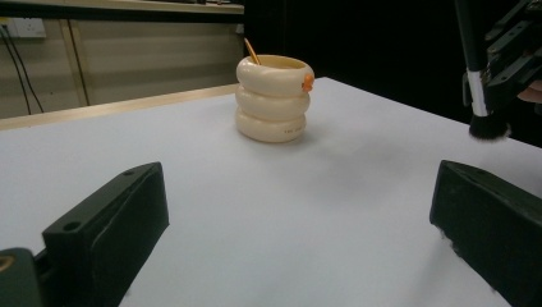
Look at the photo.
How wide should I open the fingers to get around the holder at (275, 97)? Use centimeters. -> 9.7
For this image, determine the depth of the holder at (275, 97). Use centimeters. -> 34.3
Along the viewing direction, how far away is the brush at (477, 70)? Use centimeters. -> 18.8
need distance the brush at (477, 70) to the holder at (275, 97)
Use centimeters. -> 20.6
